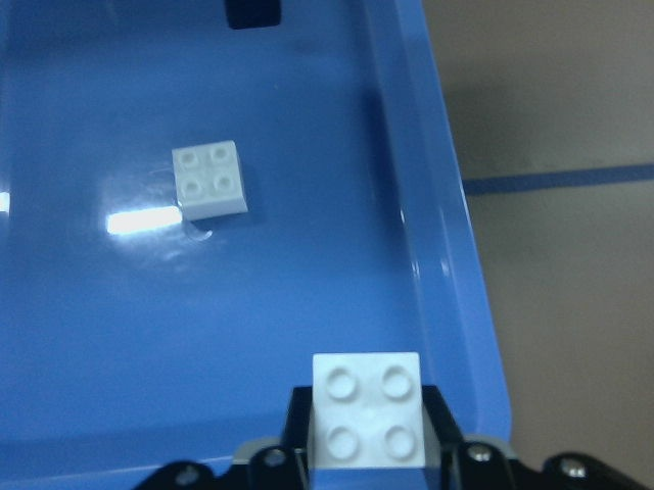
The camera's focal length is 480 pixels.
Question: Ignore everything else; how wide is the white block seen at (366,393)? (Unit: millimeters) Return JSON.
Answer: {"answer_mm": 31}

